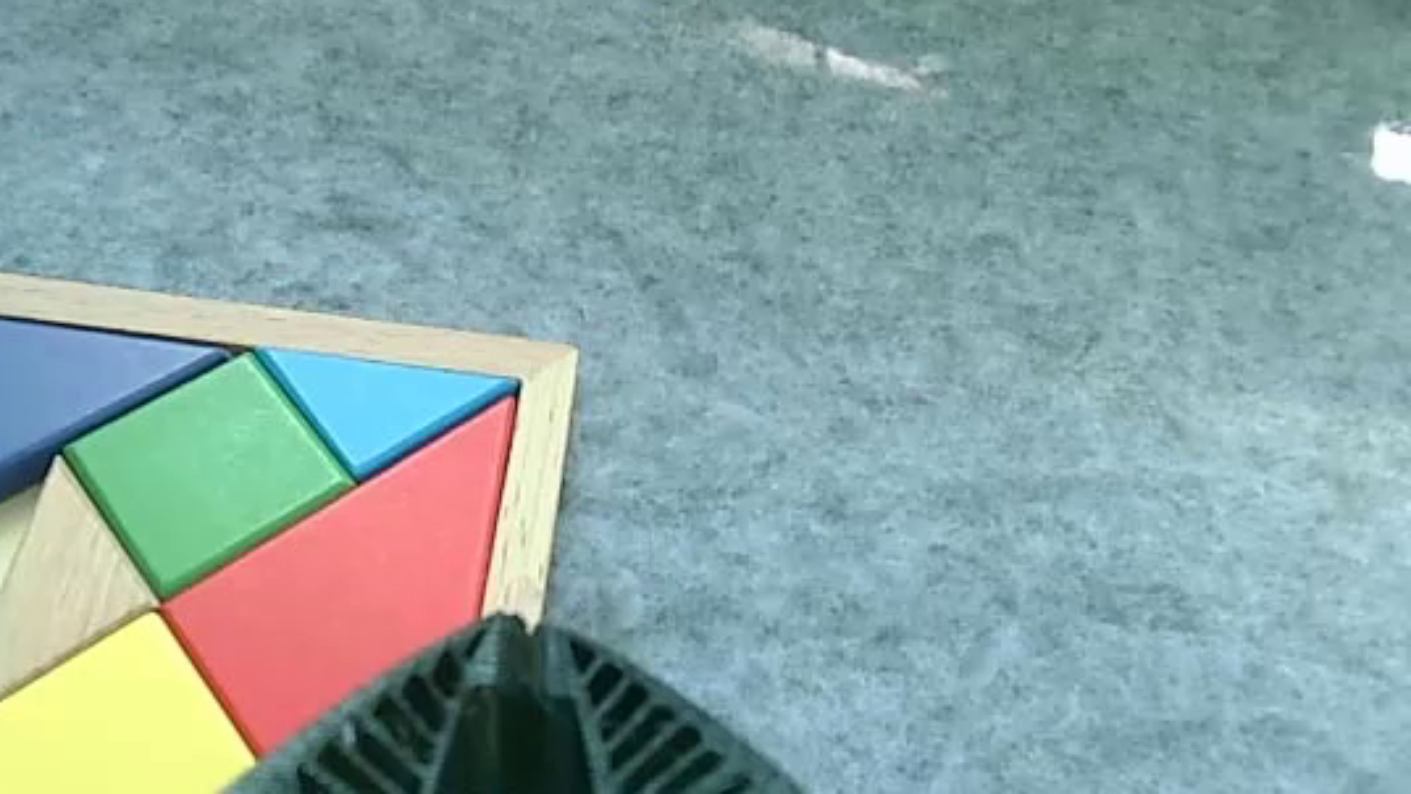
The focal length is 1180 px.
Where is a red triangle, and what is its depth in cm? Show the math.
Pixel: (374, 577)
Opposite edges: (209, 682), (498, 504)
Size in pixels = sqrt((498 - 209)^2 + (682 - 504)^2) = 339 px
Actual size: about 5.2 cm
Depth = focal length * actual size / size in pixels = 1180 * 5.2 / 339 = 18.1 cm
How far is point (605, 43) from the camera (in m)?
0.28
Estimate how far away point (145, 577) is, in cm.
18.5
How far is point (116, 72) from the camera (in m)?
0.26
